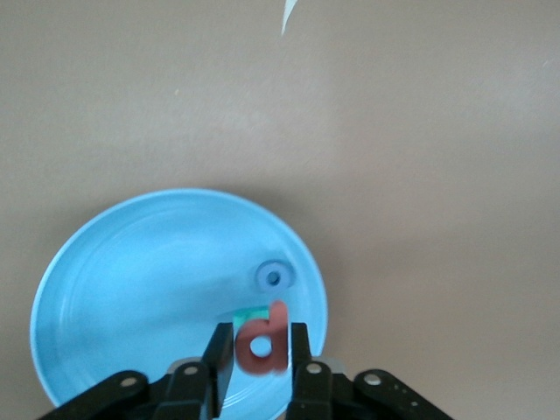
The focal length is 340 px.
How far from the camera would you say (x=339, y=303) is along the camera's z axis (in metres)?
0.284

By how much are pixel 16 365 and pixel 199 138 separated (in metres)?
0.205

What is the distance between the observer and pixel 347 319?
28.8cm

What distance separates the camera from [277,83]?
250mm

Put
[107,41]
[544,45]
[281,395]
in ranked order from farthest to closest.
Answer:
[544,45] → [281,395] → [107,41]

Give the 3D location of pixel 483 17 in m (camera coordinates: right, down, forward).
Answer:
(0.166, -0.162, 0.277)

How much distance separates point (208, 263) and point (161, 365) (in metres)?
0.085

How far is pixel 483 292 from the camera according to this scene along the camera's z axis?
314mm

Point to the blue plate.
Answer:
(132,280)

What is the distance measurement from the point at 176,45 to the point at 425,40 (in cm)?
19.3

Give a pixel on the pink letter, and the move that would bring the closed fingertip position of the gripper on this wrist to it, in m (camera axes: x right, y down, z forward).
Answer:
(264,338), offset (0.002, -0.002, -0.001)

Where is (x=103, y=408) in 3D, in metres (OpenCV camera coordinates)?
(-0.051, 0.055, 0.096)

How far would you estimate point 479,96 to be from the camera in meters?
0.286

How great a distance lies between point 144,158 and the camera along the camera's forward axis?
0.237 metres

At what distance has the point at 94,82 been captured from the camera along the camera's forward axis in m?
0.225

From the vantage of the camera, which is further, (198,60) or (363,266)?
(363,266)

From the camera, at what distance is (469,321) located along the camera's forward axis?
315 mm

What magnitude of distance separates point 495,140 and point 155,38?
0.287m

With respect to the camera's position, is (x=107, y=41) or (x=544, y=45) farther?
(x=544, y=45)
